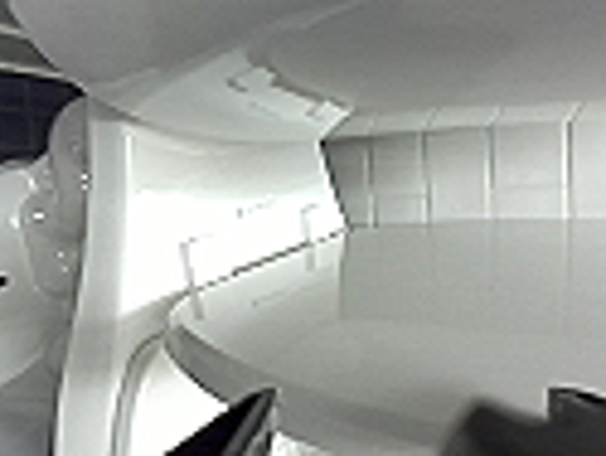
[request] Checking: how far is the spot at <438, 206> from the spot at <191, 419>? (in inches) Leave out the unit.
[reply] 15.4
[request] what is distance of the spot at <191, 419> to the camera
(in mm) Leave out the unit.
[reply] 316
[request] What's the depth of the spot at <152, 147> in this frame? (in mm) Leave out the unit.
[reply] 323
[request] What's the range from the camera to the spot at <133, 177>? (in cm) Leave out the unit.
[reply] 31.1
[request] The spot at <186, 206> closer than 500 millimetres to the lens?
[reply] Yes
